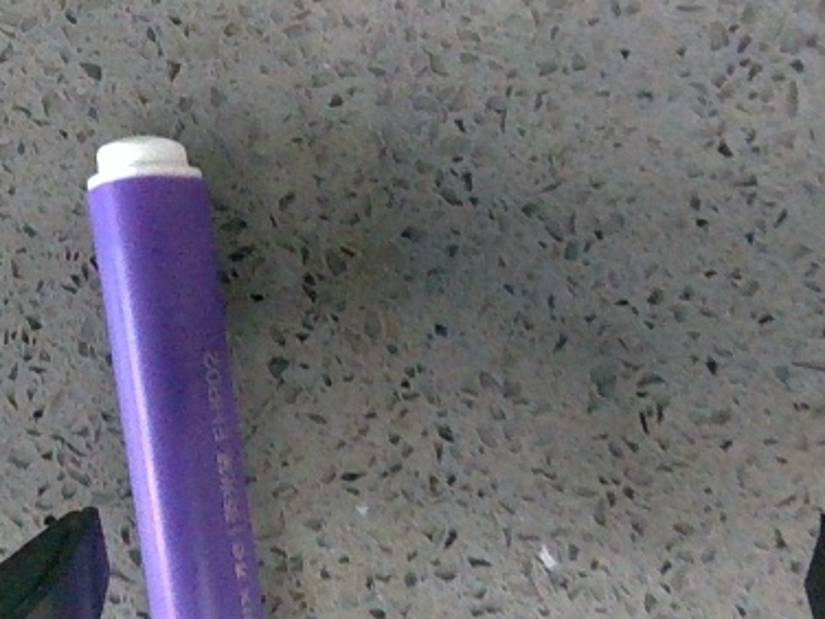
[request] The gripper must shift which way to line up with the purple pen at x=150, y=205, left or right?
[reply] Left.
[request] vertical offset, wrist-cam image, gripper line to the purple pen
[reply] 3.0 centimeters up.
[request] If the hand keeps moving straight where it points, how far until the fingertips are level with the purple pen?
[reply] 3.2 centimeters.
